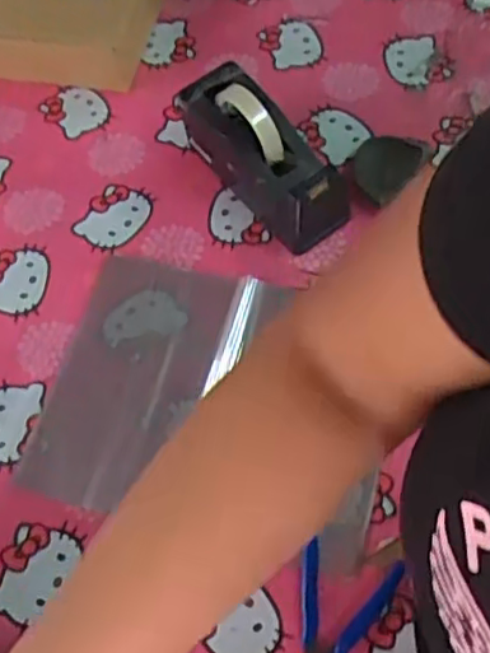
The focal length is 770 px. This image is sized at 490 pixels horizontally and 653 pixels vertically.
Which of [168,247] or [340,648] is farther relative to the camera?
[168,247]

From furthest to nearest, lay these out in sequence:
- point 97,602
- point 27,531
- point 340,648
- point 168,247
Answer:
1. point 168,247
2. point 27,531
3. point 340,648
4. point 97,602

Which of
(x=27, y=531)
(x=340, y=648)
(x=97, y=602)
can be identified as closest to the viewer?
(x=97, y=602)

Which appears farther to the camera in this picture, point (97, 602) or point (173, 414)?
point (173, 414)

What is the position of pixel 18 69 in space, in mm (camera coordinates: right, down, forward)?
(-276, -313, 920)

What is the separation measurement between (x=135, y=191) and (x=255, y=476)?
542mm

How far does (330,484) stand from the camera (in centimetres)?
36.2

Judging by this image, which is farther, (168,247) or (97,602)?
(168,247)

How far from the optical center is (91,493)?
702 millimetres

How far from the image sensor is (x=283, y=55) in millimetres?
905

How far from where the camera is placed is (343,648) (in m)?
0.633

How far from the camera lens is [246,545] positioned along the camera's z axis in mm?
366

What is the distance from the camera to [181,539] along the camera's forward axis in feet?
1.195

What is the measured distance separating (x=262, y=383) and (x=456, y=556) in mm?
117

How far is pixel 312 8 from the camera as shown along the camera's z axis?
3.020 ft

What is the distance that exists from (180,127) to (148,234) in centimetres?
13.8

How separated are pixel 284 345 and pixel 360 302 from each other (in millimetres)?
49

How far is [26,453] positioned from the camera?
714 millimetres

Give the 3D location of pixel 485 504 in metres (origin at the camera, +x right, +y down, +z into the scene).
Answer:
(0.079, 0.058, 0.255)

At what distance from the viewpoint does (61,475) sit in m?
0.705

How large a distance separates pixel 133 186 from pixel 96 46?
0.189 m

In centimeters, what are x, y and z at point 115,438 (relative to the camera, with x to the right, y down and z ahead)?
(-12.0, 10.2, 72.7)

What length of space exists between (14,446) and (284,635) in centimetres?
29.8
